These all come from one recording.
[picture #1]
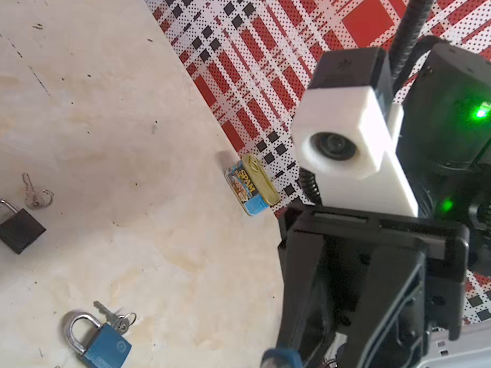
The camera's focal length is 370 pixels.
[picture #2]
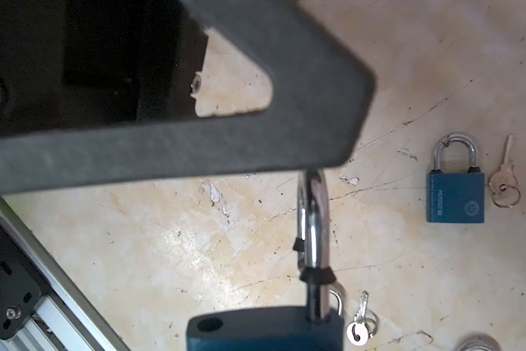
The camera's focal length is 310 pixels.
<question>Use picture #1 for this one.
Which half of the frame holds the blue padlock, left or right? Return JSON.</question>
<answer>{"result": "left"}</answer>
